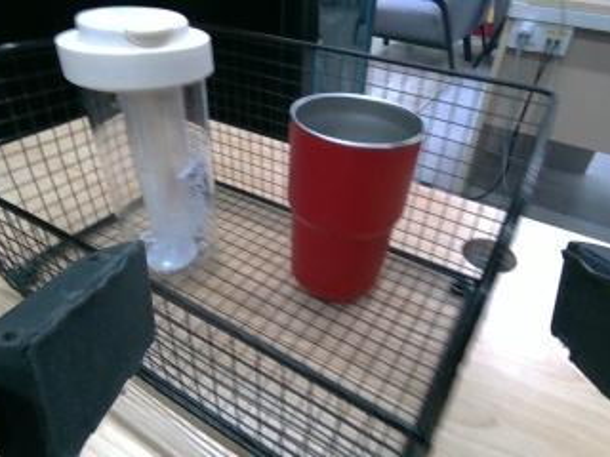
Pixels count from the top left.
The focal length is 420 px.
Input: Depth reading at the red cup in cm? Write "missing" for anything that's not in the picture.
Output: ~24 cm
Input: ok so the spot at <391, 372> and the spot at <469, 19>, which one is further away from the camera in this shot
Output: the spot at <469, 19>
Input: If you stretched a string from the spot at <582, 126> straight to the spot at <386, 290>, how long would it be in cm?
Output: ~137 cm
